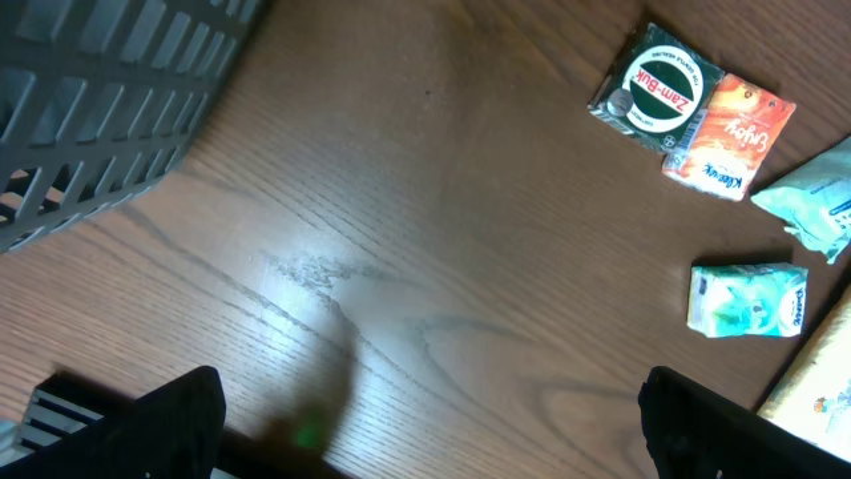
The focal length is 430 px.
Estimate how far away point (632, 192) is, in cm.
32.8
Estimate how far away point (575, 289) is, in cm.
34.3
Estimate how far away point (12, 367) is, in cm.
34.3
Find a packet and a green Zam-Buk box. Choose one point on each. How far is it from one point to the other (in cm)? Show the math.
Packet: at (746, 298), depth ≈ 31.9 cm
Green Zam-Buk box: at (660, 81), depth ≈ 28.7 cm
Difference across the image ≈ 17.1 cm
Depth difference = 31.9 - 28.7 = 3.2 cm
Distance = √(difference across the image² + depth difference²) = √(17.1² + 3.2²) = 17.4 cm
